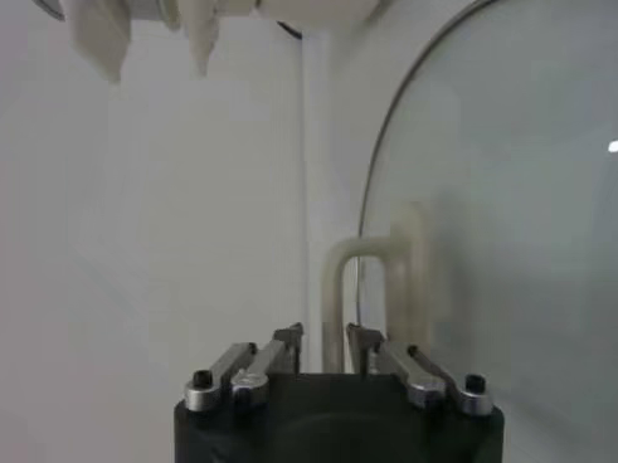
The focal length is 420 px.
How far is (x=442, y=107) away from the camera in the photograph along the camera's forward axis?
0.714 ft

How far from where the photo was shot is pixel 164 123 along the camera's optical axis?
21.49 inches

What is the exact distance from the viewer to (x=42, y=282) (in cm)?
50.8

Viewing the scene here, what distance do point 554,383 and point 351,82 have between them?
27.3cm

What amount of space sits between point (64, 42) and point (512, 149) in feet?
1.880

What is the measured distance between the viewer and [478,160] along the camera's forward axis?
7.46 inches

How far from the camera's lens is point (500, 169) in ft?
0.579

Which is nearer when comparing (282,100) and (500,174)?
(500,174)

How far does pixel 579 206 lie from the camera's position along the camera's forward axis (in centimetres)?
13.9

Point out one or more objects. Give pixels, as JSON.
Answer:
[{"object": "handle", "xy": [334, 302]}]

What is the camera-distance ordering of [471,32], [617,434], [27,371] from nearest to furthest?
[617,434] → [471,32] → [27,371]

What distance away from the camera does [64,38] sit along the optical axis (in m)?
0.527

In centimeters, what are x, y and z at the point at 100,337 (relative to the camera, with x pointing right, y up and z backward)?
(-26.3, -13.3, -51.8)

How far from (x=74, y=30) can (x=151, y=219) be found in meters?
0.338

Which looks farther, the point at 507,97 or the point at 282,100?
the point at 282,100

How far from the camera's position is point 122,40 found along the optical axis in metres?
0.266

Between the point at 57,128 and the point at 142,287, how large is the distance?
8.90 inches

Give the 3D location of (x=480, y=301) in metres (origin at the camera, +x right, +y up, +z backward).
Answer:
(0.080, -0.033, -0.193)
